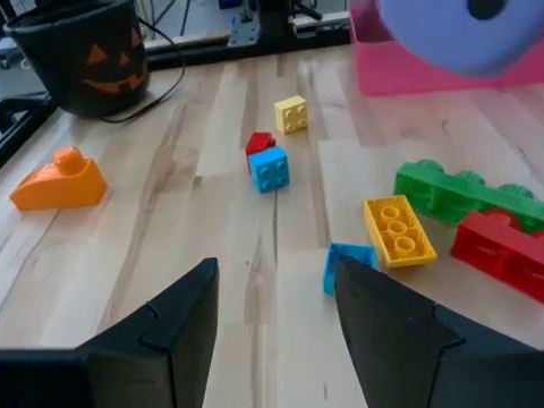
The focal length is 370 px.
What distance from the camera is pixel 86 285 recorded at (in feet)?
0.940

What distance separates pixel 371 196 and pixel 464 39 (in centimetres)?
15.4

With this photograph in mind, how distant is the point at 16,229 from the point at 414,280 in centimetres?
36.7

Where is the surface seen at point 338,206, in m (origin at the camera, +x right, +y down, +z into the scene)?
(0.057, 0.002, 0.324)

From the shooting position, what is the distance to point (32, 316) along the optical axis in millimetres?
269

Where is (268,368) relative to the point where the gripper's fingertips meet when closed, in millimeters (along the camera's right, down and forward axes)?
(-5, 81, 114)

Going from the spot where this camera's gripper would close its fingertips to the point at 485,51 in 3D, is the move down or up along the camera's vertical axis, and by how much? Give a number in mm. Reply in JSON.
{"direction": "up", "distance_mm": 99}

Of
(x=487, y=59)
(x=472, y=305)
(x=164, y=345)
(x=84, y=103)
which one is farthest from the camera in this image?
(x=84, y=103)

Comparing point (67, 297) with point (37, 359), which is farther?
point (67, 297)

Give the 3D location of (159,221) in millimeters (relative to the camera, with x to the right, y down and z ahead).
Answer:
(-105, 16, 335)

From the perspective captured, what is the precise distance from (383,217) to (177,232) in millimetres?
172

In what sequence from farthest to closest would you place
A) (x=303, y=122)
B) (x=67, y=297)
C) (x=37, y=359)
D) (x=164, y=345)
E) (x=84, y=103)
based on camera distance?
(x=84, y=103), (x=303, y=122), (x=67, y=297), (x=164, y=345), (x=37, y=359)

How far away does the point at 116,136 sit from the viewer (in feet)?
1.529

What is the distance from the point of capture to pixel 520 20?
0.185 meters

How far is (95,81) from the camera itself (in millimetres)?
465

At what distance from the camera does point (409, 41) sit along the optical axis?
21.2 cm

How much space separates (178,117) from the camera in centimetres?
48.7

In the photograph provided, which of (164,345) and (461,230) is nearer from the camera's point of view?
(164,345)

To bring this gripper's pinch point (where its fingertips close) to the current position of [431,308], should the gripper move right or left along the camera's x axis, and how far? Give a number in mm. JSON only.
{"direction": "right", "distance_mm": 29}

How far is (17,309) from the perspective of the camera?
10.81 inches

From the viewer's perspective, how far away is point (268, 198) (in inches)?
13.47

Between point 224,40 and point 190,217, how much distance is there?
431mm

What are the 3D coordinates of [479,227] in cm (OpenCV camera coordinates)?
(13.6, 1.5, 24.9)

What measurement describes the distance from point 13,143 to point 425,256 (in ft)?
1.689

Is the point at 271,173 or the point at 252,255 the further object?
the point at 271,173

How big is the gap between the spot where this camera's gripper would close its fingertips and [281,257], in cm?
17.9

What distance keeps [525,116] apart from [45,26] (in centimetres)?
53.9
